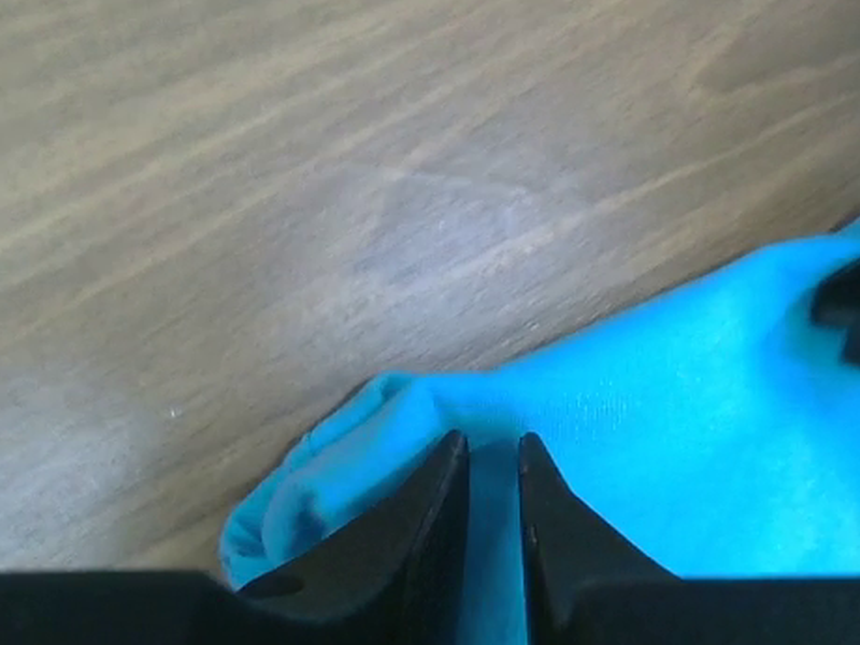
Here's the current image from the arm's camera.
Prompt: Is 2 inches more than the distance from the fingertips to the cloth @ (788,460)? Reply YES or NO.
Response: NO

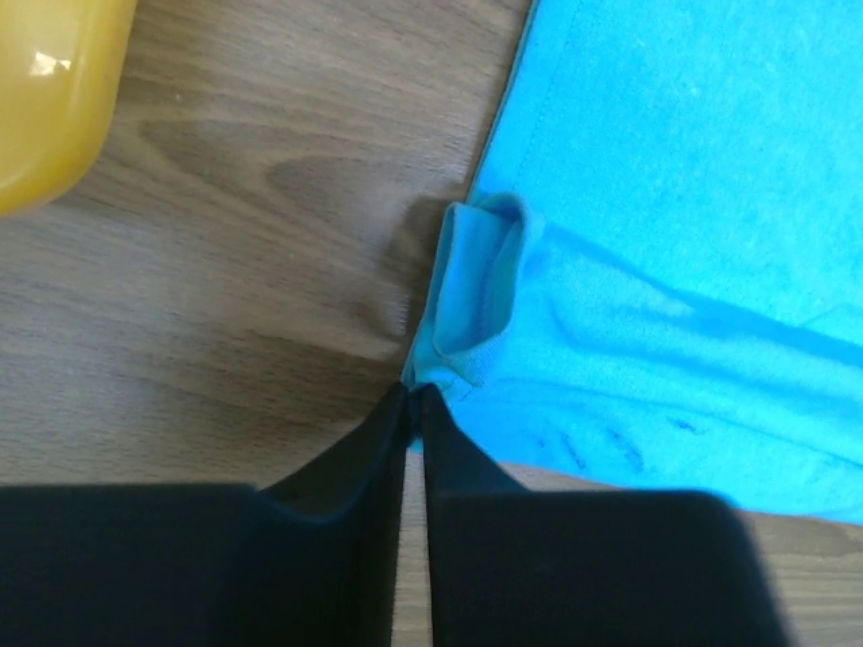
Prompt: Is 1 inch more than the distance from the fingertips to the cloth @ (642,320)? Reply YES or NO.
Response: NO

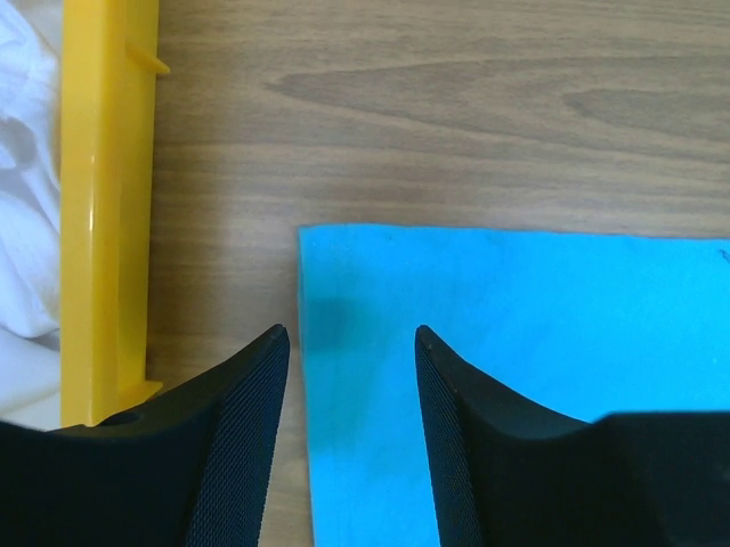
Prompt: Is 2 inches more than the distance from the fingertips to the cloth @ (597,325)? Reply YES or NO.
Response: NO

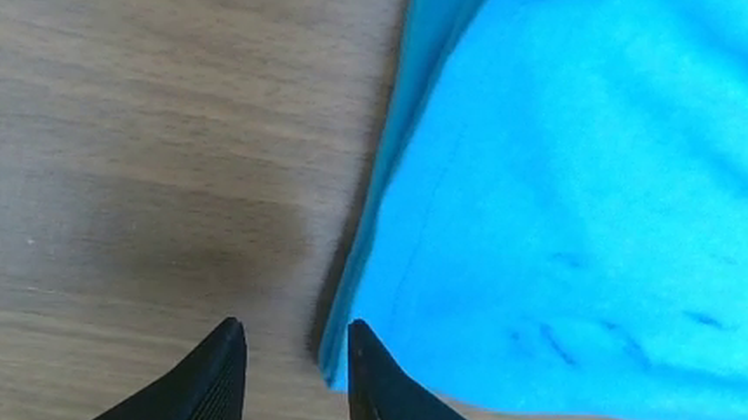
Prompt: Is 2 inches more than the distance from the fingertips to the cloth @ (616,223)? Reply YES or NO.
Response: NO

